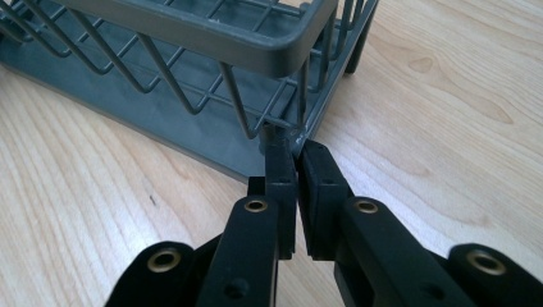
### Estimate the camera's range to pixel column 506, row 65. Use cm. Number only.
16.8

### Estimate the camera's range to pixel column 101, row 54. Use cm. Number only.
17.3

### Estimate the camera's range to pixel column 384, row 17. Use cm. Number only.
19.1

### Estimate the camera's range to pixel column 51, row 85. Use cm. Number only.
17.3

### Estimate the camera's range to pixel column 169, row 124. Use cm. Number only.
15.0

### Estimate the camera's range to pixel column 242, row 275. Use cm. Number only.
5.1

